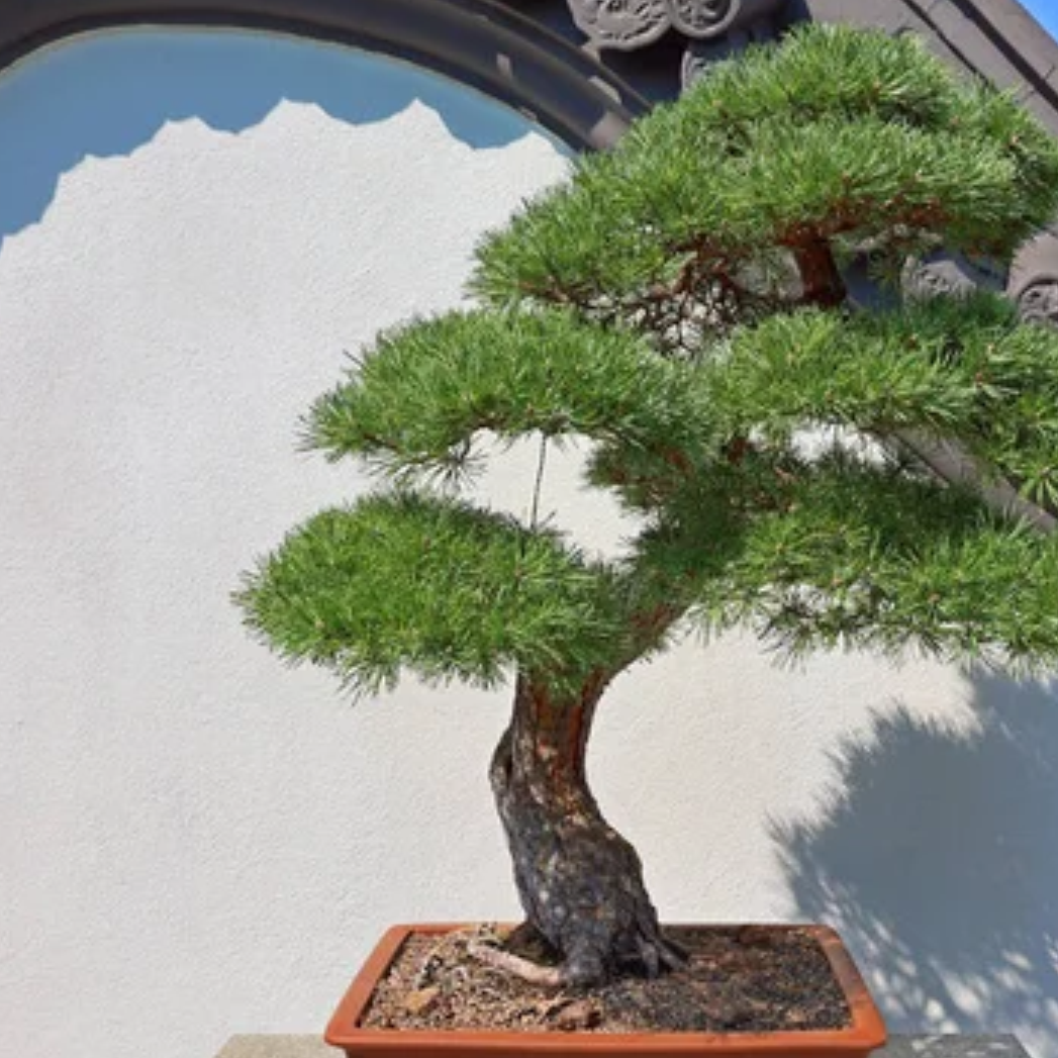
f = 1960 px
Measure the pot rim seen at 559,1044 to the tree trunk seen at 571,844, straight line.
(A) 0.16m
(B) 0.26m
-> B
I'm about to grab the tree trunk seen at 571,844. How wide is it?
(A) 0.09m
(B) 0.13m
-> B
what length is the pot rim seen at 559,1044
(A) 0.35m
(B) 0.98m
(C) 0.58m
(D) 0.21m
-> C
How far away does the bonsai tree seen at 723,438 sit from the point where this was shot?
(A) 4.23m
(B) 2.97m
(C) 2.08m
-> C
